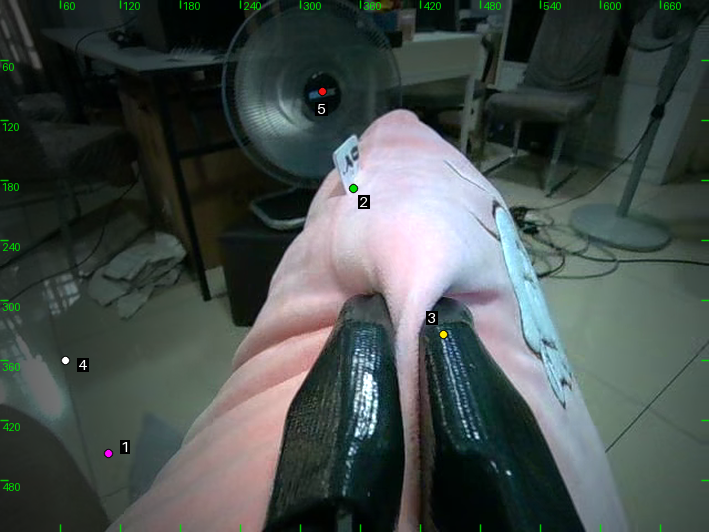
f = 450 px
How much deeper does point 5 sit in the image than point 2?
878 millimeters.

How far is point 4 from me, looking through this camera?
1140 millimeters.

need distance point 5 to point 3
1042 millimeters.

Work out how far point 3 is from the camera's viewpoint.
74 millimeters.

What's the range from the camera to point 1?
938 millimeters.

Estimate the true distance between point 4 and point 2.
1266 millimeters.

